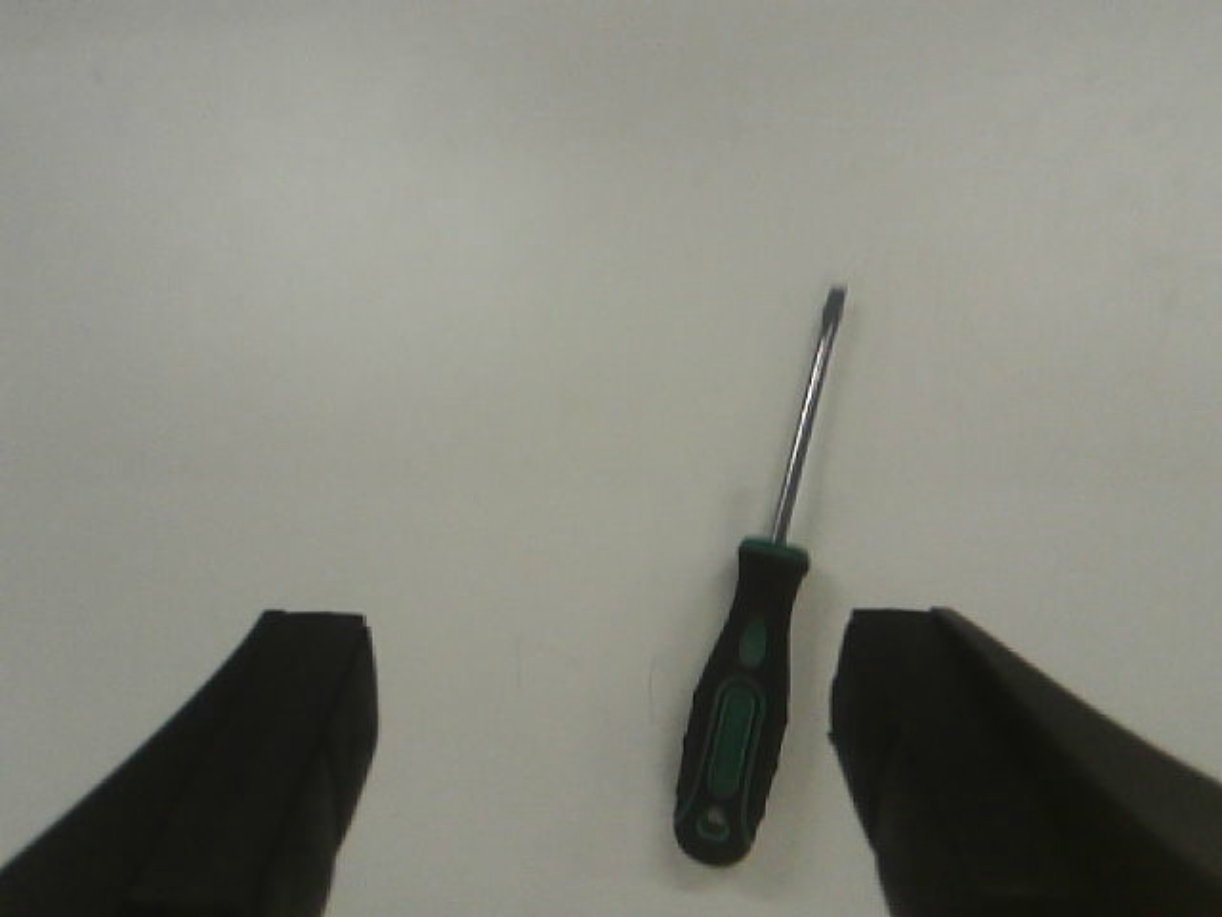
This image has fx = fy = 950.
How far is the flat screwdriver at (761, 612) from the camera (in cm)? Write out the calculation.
Real size: about 21.0 cm
Opposite edges: (706, 862), (834, 286)
Apparent size = sqrt((834 - 706)^2 + (862 - 286)^2) = 590 px
Distance = focal length * real size / apparent size = 950 * 21.0 / 590 = 33.8 cm
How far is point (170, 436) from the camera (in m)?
0.41
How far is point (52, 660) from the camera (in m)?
0.40
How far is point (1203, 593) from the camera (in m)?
0.32
